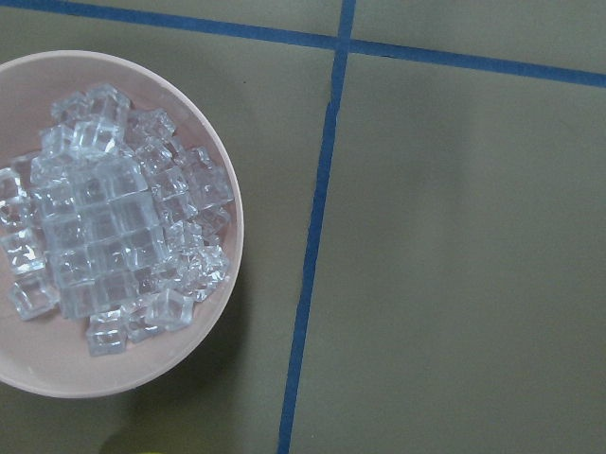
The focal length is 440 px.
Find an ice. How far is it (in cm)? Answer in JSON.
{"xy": [106, 331], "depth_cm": 30.3}
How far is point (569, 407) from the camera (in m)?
0.35
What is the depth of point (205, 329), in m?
0.26
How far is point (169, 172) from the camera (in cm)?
29.8
